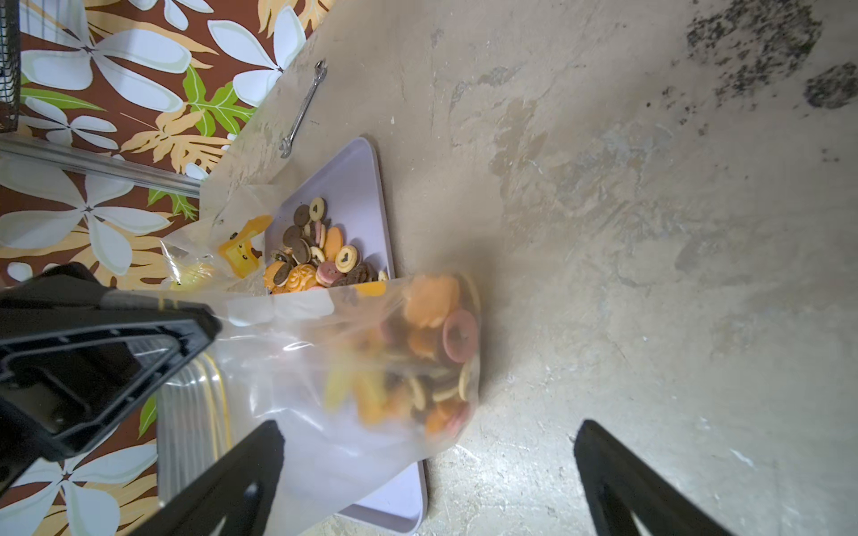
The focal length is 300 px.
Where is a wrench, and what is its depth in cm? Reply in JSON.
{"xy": [320, 65], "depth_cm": 43.5}
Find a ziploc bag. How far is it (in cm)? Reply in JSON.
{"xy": [212, 252], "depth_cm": 36.5}
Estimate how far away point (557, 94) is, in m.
0.222
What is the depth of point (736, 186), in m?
0.160
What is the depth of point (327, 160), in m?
0.412
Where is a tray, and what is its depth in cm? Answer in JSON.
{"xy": [346, 181], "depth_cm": 37.3}
